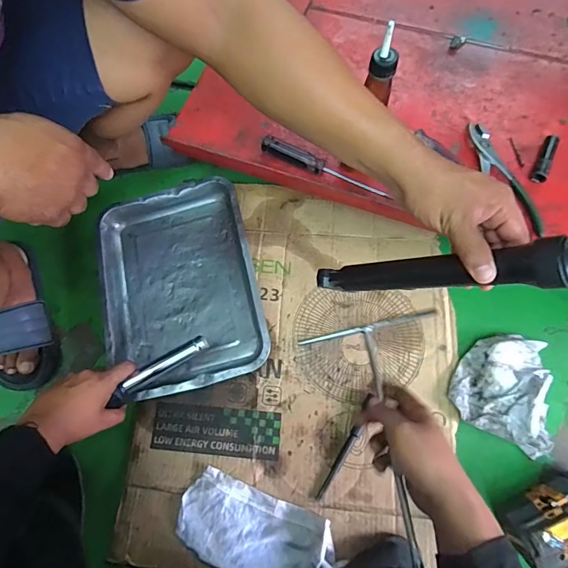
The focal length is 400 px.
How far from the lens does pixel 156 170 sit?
0.798 metres

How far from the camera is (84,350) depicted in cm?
71.5

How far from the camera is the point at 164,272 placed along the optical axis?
726 mm

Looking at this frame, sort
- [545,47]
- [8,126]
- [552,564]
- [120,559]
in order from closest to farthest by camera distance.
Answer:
[8,126] < [552,564] < [120,559] < [545,47]

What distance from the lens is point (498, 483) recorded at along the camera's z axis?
620mm

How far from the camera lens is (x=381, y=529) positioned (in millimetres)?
596

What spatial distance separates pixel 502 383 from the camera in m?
0.633

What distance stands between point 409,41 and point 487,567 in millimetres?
745

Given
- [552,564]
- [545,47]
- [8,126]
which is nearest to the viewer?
[8,126]

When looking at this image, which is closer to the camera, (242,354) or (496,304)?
(242,354)

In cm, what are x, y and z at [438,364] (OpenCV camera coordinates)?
(24.8, 12.9, 66.0)

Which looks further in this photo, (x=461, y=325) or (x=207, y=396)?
(x=461, y=325)

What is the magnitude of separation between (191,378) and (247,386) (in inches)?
3.63

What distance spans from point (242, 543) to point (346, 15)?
88.8 cm

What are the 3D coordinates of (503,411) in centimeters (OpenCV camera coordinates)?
(32.9, 19.2, 62.6)

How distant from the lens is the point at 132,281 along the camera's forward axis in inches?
28.33

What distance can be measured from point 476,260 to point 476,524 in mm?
235

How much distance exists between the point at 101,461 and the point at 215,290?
340 mm

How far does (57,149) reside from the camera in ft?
1.072

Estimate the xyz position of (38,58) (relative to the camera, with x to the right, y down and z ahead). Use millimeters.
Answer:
(-273, -251, 425)

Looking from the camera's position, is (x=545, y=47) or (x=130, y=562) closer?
(x=130, y=562)

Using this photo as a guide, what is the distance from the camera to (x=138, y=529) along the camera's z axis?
0.605 m

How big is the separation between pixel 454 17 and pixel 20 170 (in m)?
0.755
